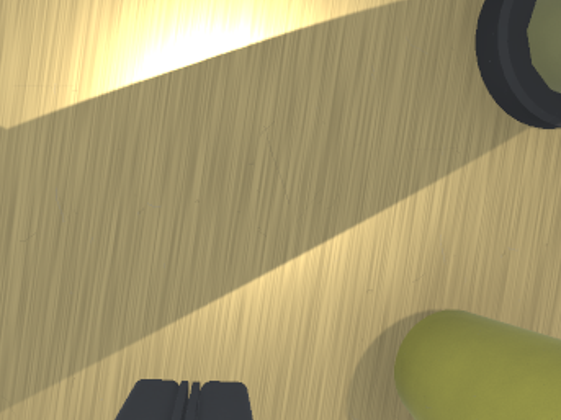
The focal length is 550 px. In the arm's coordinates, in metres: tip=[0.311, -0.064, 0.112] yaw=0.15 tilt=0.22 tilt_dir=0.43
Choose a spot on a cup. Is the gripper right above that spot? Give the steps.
Cup: pixel (542, 391)
Spot straight below the gripper: (154, 261)
Error right in the image ~ 0.127 m
Error up in the image ~ -0.026 m
Image right, in the arm's axes = (cos(yaw), sin(yaw)) = (cos(0.15), sin(0.15)) = (0.989, 0.149)
Image up, in the arm's axes = (-sin(yaw), cos(yaw)) = (-0.149, 0.989)
Move = error right * image right + error up * image up = 0.127 * (0.989, 0.149) + (-0.026) * (-0.149, 0.989) = (0.129, -0.007) m
Goal = tip + move = (0.311, -0.064) + (0.129, -0.007) = (0.440, -0.071) m
Length of the move = sqrt(0.129**2 + (-0.007)**2) = 0.129 m
Lined up (within 0.02 m)? 0.129 >= 0.02, so no
